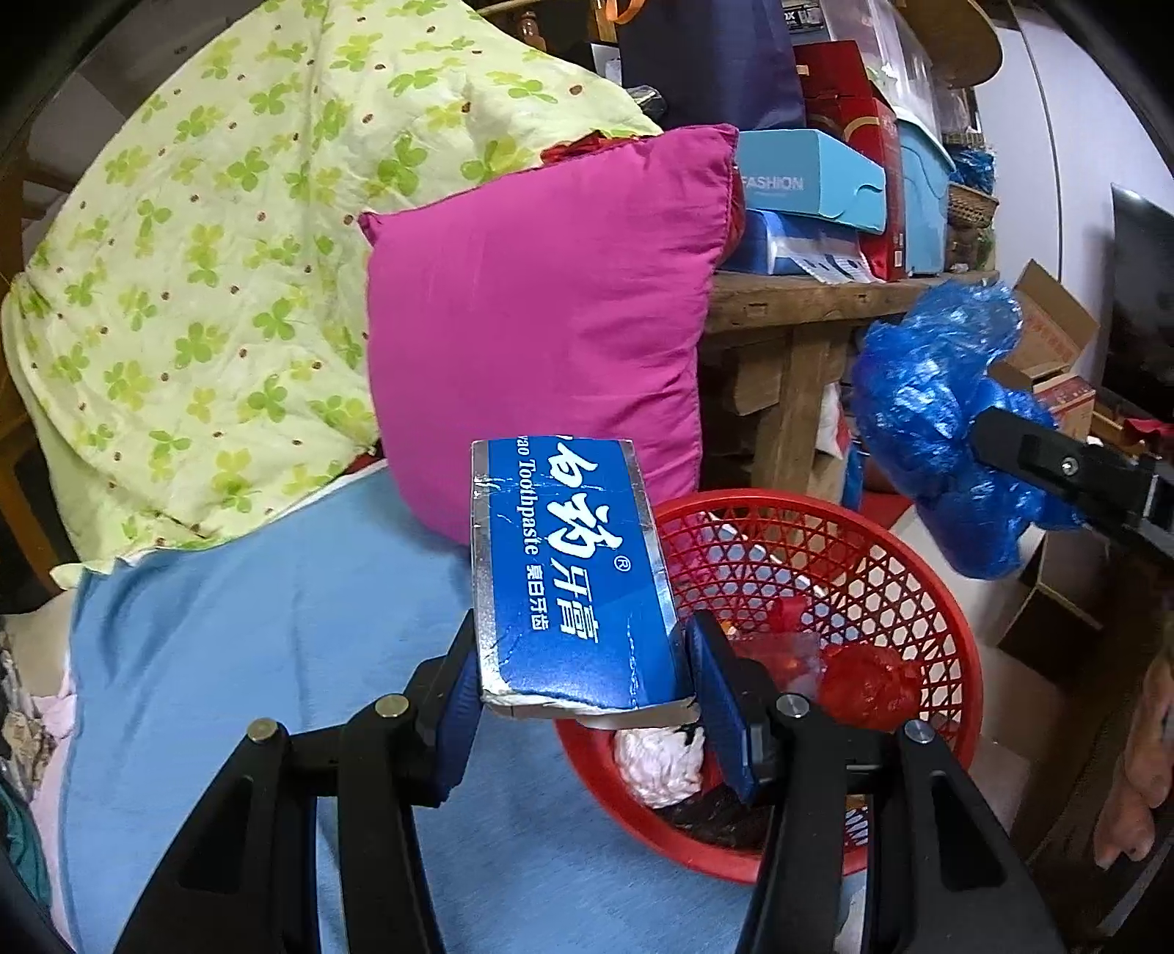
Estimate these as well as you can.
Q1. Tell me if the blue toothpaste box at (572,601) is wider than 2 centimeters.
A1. yes

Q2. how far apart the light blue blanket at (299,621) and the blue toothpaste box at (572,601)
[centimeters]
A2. Roughly 44.8 centimeters in a straight line.

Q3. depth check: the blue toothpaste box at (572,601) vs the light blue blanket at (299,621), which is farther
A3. It's the light blue blanket.

